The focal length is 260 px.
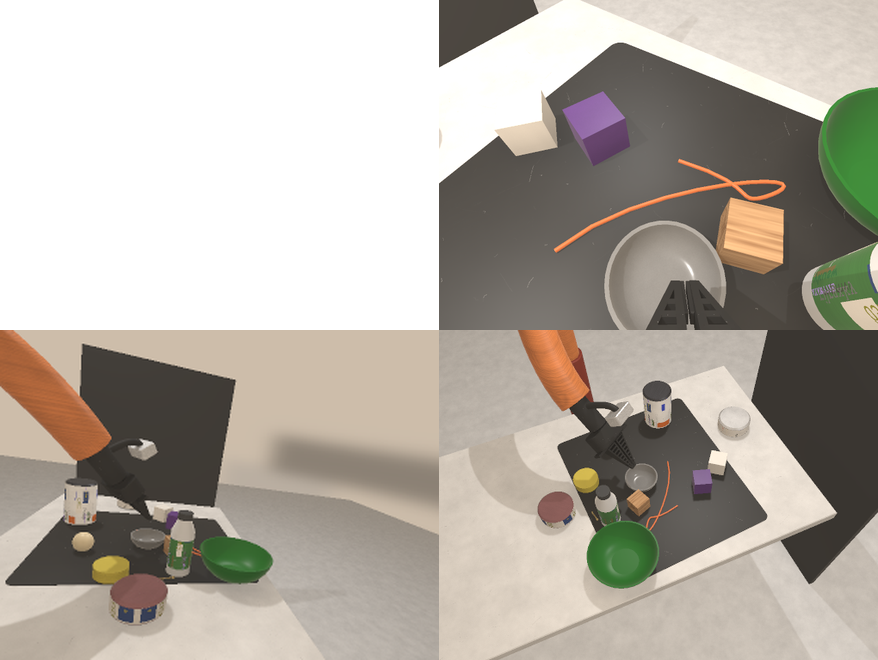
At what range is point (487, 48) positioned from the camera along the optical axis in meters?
0.360

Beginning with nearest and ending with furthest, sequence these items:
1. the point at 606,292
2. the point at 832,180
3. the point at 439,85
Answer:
the point at 606,292 → the point at 832,180 → the point at 439,85

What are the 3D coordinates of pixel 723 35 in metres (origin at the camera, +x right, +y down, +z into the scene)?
(0.376, -0.749, 1.507)

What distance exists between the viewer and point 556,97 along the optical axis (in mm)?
305

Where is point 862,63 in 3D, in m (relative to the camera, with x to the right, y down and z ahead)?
(1.065, -0.528, 1.357)

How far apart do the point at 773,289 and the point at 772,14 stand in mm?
1866

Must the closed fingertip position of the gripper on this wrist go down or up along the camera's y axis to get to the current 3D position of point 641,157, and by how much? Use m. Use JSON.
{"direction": "up", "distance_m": 0.067}

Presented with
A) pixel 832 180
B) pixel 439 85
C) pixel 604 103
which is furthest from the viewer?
pixel 439 85

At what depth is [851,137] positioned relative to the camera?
251 millimetres

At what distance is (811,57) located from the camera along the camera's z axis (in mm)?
1389

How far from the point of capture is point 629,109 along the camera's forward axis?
0.963 feet

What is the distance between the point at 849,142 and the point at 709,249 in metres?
0.182

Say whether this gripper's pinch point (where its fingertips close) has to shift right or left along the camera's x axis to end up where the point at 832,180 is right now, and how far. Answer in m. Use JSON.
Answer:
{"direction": "right", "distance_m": 0.116}

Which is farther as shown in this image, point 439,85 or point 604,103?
point 439,85

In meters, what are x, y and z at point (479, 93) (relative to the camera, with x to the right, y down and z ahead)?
(-0.214, -0.086, 0.312)

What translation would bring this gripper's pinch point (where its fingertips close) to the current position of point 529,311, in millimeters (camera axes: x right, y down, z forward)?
(-106, 45, 59)

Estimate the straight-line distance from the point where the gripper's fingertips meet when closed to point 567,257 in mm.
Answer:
117

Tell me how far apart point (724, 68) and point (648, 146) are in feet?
0.505

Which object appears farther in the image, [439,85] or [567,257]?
[439,85]

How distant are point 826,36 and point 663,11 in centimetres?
97.7

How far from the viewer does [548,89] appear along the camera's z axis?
314 mm

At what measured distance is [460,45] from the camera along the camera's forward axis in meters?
0.470

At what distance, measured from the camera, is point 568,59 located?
0.345 meters

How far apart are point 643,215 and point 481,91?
25.6 centimetres

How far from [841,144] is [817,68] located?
1349 mm

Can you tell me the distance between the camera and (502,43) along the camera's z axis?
1.200 ft

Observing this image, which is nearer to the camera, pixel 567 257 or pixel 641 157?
pixel 567 257
